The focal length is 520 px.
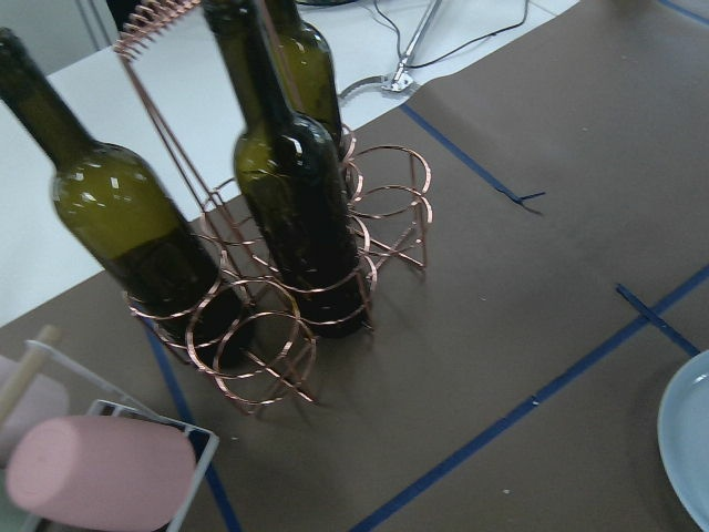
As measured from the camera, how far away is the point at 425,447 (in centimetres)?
43.8

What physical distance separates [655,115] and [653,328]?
0.933 feet

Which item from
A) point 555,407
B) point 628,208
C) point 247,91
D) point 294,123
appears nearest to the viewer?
point 247,91

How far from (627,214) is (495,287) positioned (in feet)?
0.54

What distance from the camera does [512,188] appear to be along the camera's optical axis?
1.891ft

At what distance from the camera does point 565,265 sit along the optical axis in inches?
20.23

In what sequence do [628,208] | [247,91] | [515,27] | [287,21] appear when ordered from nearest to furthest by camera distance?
[247,91] < [287,21] < [628,208] < [515,27]

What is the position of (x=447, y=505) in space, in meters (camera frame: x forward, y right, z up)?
(0.411, 0.073, -0.189)

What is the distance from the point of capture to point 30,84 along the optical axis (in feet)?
0.93

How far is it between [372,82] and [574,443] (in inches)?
21.94

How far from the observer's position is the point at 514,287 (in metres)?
0.51

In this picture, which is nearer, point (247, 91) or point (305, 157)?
point (247, 91)

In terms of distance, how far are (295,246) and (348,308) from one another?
0.11m

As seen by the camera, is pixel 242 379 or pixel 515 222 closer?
pixel 242 379

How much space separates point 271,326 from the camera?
1.714 feet

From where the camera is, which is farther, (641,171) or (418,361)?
(641,171)

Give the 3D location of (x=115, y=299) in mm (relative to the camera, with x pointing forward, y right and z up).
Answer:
(572, -266, -34)

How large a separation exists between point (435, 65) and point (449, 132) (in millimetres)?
171

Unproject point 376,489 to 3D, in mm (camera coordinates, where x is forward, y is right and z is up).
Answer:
(426, 17, -182)

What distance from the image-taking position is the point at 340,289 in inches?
17.34

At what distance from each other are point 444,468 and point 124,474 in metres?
0.24

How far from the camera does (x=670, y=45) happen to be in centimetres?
66.7

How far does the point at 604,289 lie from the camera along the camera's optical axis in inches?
19.44
